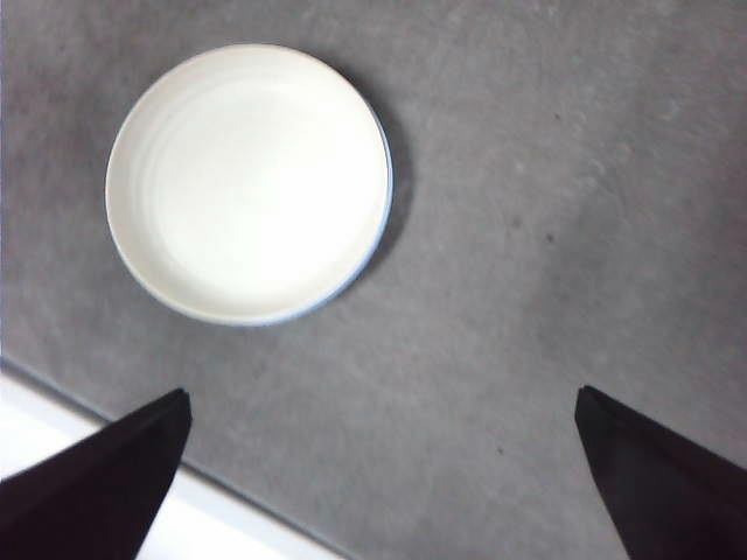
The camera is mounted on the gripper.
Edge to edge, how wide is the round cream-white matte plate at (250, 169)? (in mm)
Approximately 208 mm.
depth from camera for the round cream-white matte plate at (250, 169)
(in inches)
Approximately 15.5 in.
